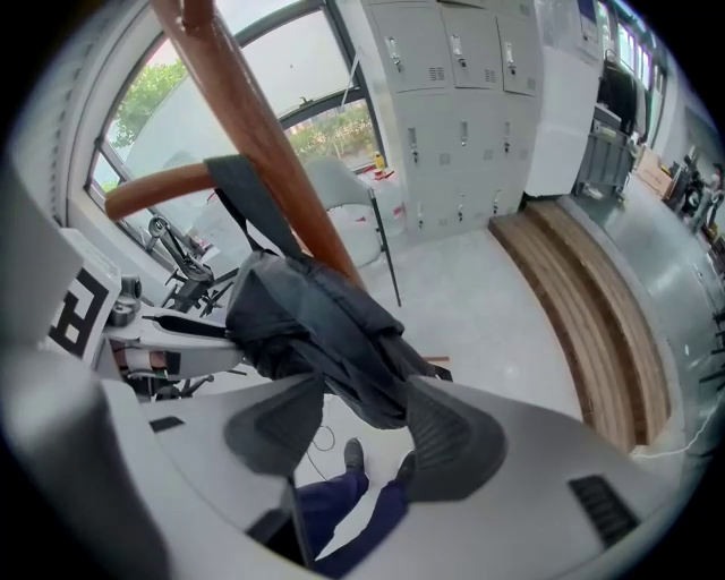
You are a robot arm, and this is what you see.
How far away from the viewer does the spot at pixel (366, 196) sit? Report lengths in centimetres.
71.7 cm

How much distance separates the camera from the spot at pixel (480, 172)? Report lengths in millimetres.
805 mm

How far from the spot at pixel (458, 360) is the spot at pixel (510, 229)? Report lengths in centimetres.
99.9 cm

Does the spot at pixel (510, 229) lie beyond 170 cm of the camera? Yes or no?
no

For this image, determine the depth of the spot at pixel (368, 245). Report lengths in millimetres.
734 mm

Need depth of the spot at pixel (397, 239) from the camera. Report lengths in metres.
1.344 m

